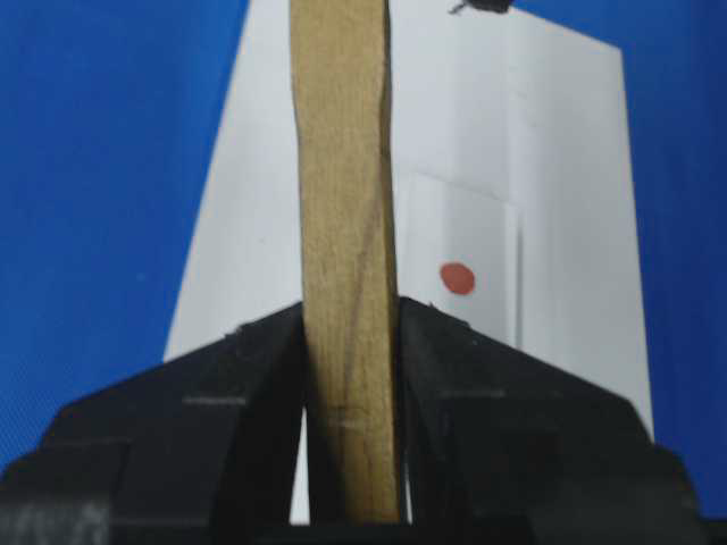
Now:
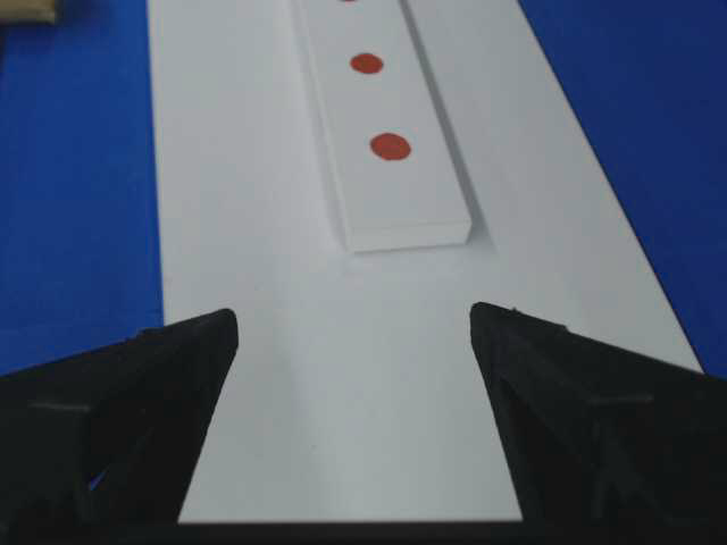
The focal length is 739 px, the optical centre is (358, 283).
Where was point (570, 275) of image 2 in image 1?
out of view
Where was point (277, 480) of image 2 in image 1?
out of view
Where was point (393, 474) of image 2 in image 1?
out of view
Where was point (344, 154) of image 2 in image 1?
out of view
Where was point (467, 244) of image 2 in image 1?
out of view
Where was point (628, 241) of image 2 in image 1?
out of view
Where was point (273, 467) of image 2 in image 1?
out of view
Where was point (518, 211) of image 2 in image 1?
out of view
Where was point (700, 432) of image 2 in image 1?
on the gripper
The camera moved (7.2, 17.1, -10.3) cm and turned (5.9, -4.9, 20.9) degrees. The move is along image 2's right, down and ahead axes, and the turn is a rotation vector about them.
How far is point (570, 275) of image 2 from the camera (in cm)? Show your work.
Same point in image 1: out of view, so can't triangulate
Estimated depth ≈ 34.6 cm
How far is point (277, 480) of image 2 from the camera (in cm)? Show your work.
Same point in image 1: out of view, so can't triangulate
Estimated depth ≈ 27.7 cm
